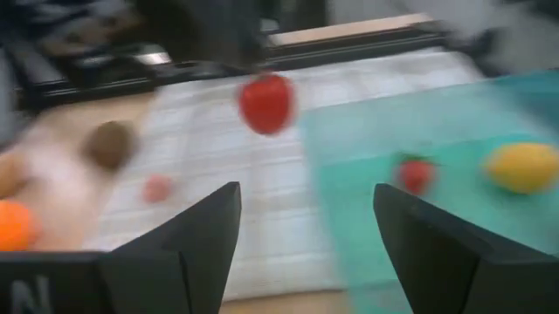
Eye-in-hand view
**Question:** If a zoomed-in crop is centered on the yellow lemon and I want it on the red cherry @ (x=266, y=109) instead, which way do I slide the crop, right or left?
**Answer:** Left.

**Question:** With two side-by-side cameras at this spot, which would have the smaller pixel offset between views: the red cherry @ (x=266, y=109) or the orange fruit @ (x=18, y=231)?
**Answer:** The orange fruit.

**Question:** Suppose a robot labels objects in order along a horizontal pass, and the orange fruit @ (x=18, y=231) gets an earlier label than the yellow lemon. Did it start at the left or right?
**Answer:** Left.

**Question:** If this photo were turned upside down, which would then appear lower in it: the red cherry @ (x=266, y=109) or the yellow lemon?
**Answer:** The red cherry.

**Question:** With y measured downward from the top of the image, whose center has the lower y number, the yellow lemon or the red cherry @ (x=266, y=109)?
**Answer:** The red cherry.

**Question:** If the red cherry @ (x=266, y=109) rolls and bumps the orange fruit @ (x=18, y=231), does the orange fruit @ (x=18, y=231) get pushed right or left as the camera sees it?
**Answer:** Left.

